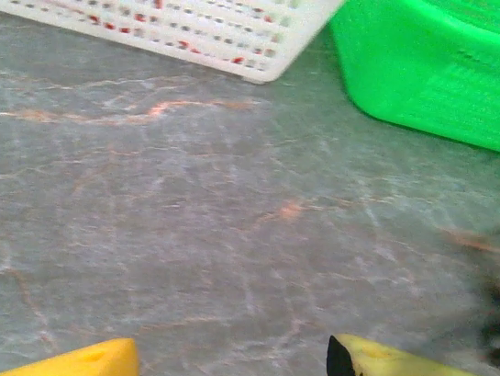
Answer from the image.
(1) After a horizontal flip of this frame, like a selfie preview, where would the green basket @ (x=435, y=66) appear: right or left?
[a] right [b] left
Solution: [b]
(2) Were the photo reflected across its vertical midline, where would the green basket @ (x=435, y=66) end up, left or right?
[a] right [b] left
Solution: [b]
